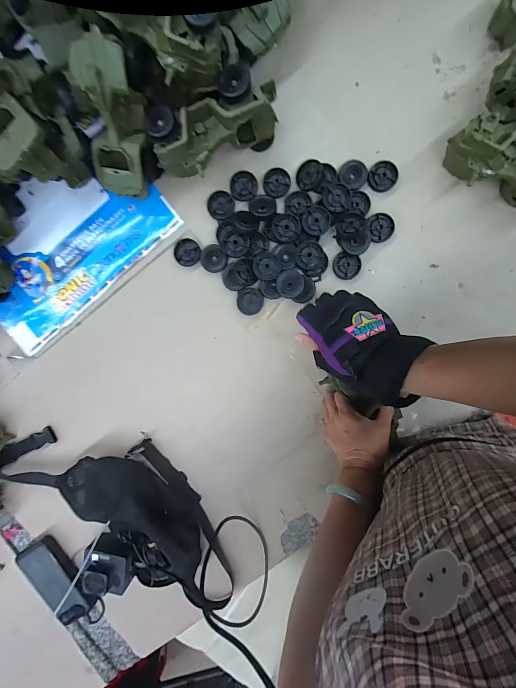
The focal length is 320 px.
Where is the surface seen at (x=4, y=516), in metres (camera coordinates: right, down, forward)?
(-0.466, 0.316, 0.592)

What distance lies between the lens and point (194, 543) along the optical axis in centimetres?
54.6

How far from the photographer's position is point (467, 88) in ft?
1.62

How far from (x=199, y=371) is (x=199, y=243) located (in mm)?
214

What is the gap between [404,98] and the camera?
1.656ft

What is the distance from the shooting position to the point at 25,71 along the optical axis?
465mm

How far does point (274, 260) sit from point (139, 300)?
238mm

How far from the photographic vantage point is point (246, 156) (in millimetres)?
513

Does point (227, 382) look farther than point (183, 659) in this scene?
No

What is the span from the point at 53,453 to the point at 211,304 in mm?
393

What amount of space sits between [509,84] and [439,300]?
291mm

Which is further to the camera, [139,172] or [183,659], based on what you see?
[183,659]

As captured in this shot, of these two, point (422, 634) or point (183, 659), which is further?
point (183, 659)

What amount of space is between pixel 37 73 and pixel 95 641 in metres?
0.98

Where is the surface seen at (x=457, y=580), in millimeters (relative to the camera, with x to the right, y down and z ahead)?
(115, 137, 186)

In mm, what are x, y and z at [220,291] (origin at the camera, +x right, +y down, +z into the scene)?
(-62, -87, 532)

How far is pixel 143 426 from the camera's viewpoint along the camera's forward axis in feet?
1.85

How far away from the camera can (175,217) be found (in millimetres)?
534

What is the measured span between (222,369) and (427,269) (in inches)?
14.66

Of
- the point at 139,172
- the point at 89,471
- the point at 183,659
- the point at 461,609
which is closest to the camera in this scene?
the point at 461,609

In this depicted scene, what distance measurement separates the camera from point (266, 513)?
56.7cm

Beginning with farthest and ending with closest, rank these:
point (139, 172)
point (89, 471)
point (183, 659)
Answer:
1. point (183, 659)
2. point (89, 471)
3. point (139, 172)

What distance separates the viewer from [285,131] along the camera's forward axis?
507mm
